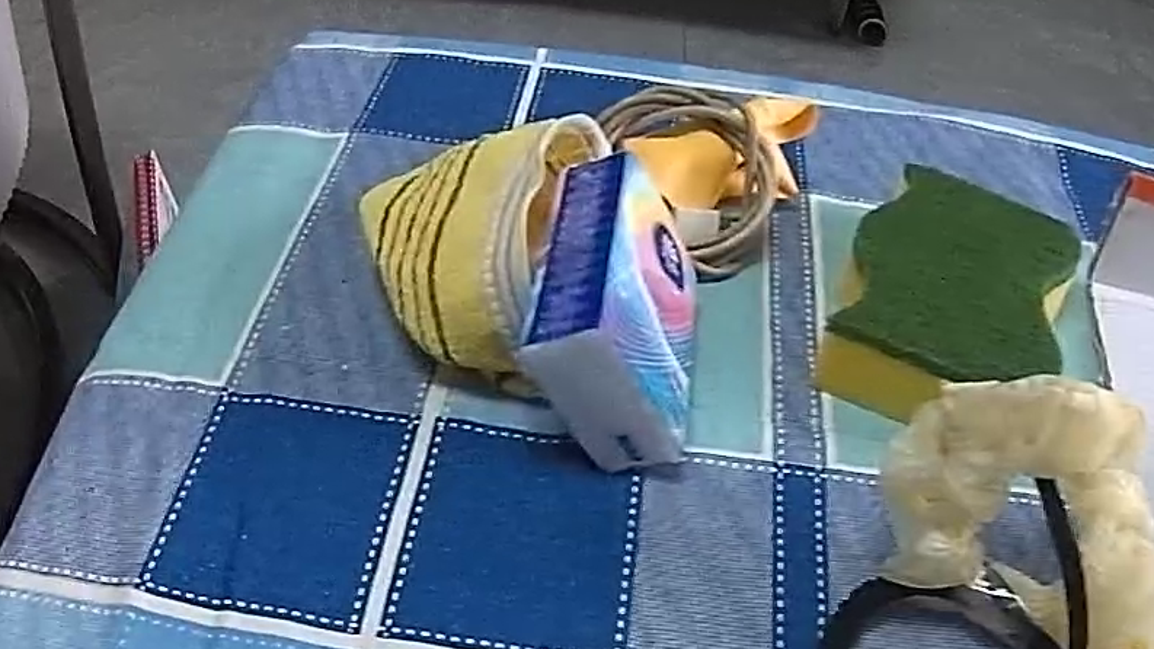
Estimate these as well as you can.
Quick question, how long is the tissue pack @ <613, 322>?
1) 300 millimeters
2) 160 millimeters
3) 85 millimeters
3)
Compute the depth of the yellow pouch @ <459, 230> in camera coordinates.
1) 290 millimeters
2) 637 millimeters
1)
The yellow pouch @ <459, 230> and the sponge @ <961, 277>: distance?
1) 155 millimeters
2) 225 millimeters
1)
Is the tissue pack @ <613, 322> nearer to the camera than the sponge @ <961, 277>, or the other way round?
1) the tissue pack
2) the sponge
1)
